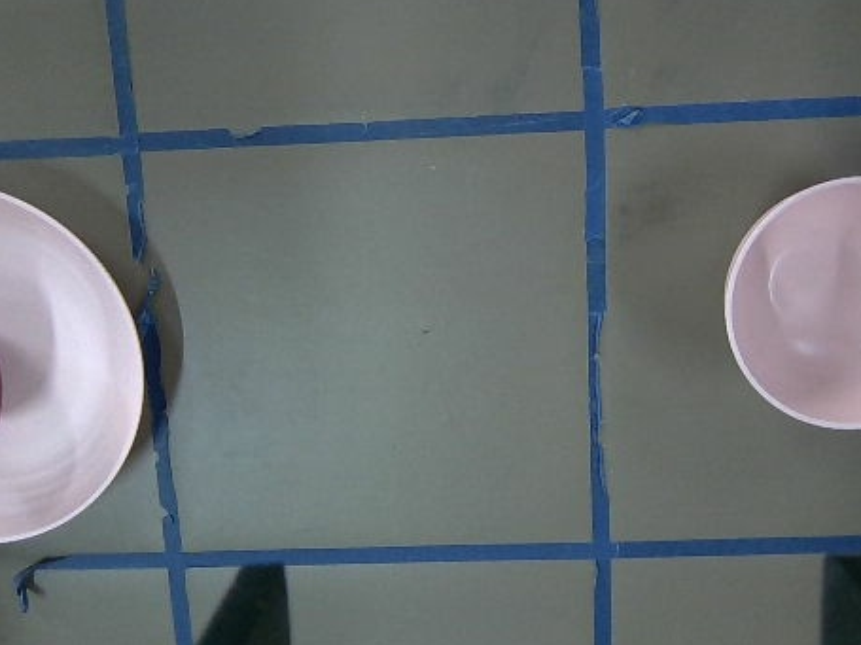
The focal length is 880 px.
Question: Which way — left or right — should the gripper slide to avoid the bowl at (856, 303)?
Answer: left

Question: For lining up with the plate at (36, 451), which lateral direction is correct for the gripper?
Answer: left

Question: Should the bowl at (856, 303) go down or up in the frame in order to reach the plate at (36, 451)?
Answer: down

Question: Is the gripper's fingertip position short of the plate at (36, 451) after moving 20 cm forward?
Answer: yep

